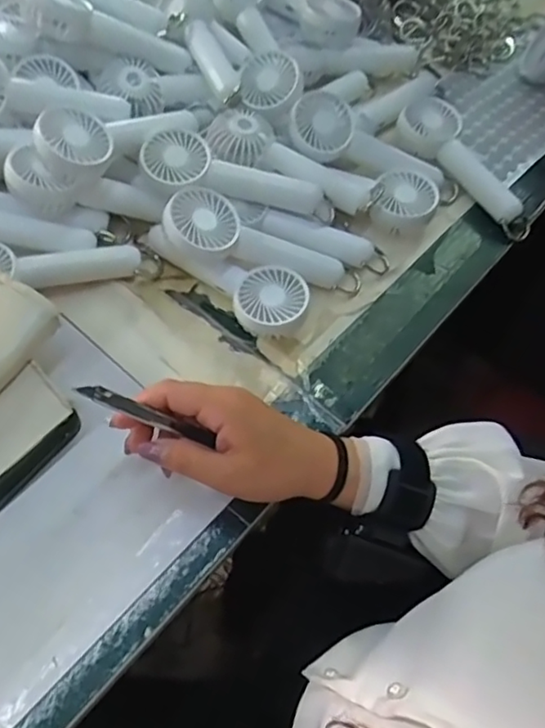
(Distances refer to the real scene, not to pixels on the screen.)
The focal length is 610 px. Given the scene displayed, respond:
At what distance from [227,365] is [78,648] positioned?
0.221 m

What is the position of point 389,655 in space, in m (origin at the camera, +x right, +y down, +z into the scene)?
(0.062, 0.154, 0.319)

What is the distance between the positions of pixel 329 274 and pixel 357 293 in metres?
0.028

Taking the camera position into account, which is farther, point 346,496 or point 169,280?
point 169,280

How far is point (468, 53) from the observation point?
2.249ft

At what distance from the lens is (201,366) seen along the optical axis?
1.536 feet

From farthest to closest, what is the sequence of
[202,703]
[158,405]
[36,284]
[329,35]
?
1. [329,35]
2. [202,703]
3. [36,284]
4. [158,405]

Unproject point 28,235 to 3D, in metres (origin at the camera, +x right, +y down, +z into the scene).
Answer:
(-0.195, -0.102, 0.479)

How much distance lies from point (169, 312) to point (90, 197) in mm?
115

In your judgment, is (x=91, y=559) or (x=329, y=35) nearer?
(x=91, y=559)

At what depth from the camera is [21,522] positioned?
39.9cm

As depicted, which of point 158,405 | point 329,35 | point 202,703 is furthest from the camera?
point 329,35

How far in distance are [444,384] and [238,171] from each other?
41.0cm

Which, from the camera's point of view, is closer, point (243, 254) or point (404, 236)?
point (243, 254)

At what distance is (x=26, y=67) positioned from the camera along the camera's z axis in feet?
1.634

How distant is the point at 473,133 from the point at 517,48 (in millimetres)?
161

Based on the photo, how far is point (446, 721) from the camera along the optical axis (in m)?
0.257

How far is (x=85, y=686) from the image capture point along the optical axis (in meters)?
0.353

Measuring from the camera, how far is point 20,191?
1.511 feet

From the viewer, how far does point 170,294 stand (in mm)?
496

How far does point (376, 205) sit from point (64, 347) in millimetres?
286

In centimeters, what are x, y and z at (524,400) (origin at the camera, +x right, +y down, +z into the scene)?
(30.8, 4.5, 75.9)

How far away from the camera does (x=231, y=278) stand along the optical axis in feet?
1.568
